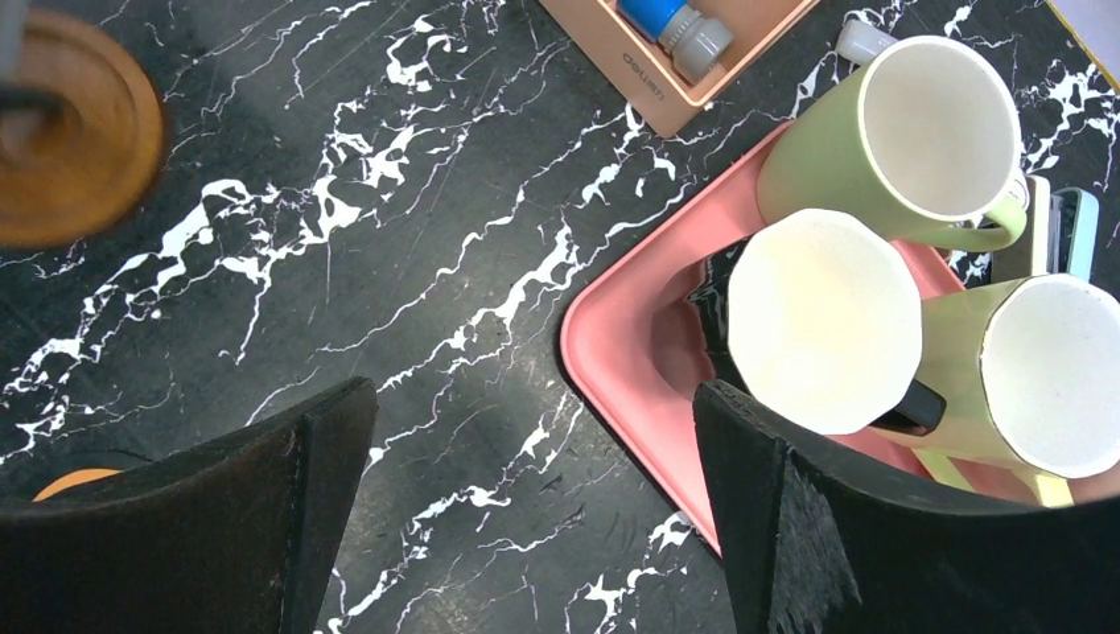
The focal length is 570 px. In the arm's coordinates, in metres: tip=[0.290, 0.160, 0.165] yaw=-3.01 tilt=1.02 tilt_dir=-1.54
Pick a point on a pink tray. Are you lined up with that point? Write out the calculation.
Pink tray: pixel (631, 344)
Going straight down, the gripper lands at: (491, 395)
Error right in the image: about 0.075 m
Error up in the image: about 0.027 m
Image right, in the arm's axes = (cos(yaw), sin(yaw)) = (cos(-3.01), sin(-3.01)) = (-0.991, -0.131)
Image up, in the arm's axes = (-sin(yaw), cos(yaw)) = (0.131, -0.991)
Move = error right * image right + error up * image up = 0.075 * (-0.991, -0.131) + 0.027 * (0.131, -0.991) = (-0.071, -0.037) m
Goal = tip + move = (0.290, 0.160) + (-0.071, -0.037) = (0.219, 0.123) m
Distance to move = sqrt((-0.071)^2 + (-0.037)^2) = 0.080 m
Lined up (within 0.02 m)? 0.080 >= 0.02, so no
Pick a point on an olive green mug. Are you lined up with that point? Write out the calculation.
Olive green mug: pixel (896, 155)
Going straight down, the gripper lands at: (491, 395)
Error right in the image: about 0.189 m
Error up in the image: about 0.114 m
Image right, in the arm's axes = (cos(yaw), sin(yaw)) = (cos(-3.01), sin(-3.01)) = (-0.991, -0.131)
Image up, in the arm's axes = (-sin(yaw), cos(yaw)) = (0.131, -0.991)
Move = error right * image right + error up * image up = 0.189 * (-0.991, -0.131) + 0.114 * (0.131, -0.991) = (-0.172, -0.138) m
Goal = tip + move = (0.290, 0.160) + (-0.172, -0.138) = (0.118, 0.022) m
Distance to move = sqrt((-0.172)^2 + (-0.138)^2) = 0.221 m
Lined up (within 0.02 m)? 0.221 >= 0.02, so no
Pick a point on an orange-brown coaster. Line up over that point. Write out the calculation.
Orange-brown coaster: pixel (79, 155)
Going straight down, the gripper lands at: (491, 395)
Error right in the image: about -0.192 m
Error up in the image: about 0.110 m
Image right, in the arm's axes = (cos(yaw), sin(yaw)) = (cos(-3.01), sin(-3.01)) = (-0.991, -0.131)
Image up, in the arm's axes = (-sin(yaw), cos(yaw)) = (0.131, -0.991)
Move = error right * image right + error up * image up = -0.192 * (-0.991, -0.131) + 0.110 * (0.131, -0.991) = (0.205, -0.084) m
Goal = tip + move = (0.290, 0.160) + (0.205, -0.084) = (0.495, 0.076) m
Distance to move = sqrt(0.205^2 + (-0.084)^2) = 0.222 m
Lined up already (within 0.02 m)? 0.222 >= 0.02, so no
